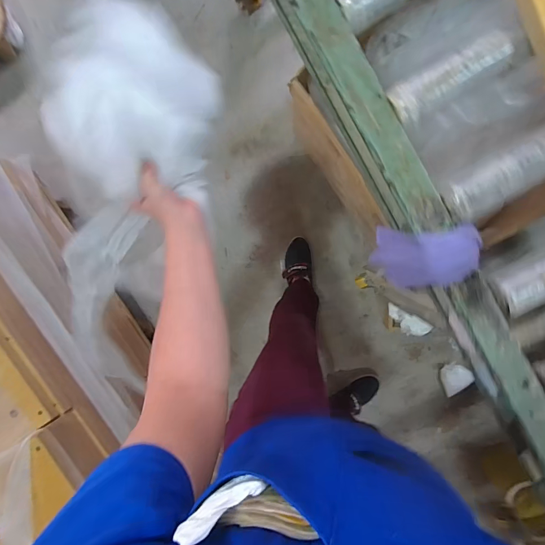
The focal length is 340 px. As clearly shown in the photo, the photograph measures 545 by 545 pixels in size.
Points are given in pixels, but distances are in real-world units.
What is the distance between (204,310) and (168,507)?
8.35 inches

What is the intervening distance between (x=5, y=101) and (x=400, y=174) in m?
1.512

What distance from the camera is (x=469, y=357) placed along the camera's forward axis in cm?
56.6

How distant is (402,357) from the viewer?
123.5 cm

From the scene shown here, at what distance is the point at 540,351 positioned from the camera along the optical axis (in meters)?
0.503

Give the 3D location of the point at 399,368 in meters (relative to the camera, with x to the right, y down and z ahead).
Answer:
(0.458, 0.346, 1.244)

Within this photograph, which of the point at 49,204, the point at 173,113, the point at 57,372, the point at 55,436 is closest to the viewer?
the point at 173,113

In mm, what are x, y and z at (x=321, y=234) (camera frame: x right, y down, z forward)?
(173, -131, 1206)

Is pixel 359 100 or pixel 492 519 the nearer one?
pixel 359 100

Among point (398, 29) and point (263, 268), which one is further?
point (263, 268)

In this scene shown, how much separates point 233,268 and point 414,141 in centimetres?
70.6

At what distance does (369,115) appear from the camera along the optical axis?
0.459 metres

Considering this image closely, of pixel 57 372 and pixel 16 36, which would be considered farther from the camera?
pixel 16 36

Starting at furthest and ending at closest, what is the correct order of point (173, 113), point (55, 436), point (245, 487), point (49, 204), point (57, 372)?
point (49, 204) → point (57, 372) → point (55, 436) → point (173, 113) → point (245, 487)

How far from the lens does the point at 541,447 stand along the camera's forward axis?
1.598 ft

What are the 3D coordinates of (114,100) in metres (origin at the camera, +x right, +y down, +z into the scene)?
(-0.184, -0.200, 0.400)

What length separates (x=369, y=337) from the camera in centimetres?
123.2

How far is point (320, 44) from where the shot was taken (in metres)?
0.453

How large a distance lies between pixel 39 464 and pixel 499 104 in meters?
1.246

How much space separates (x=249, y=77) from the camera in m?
1.145

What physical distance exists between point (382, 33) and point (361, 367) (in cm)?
102.0

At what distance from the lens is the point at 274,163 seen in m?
1.229

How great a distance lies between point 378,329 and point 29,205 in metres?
1.193
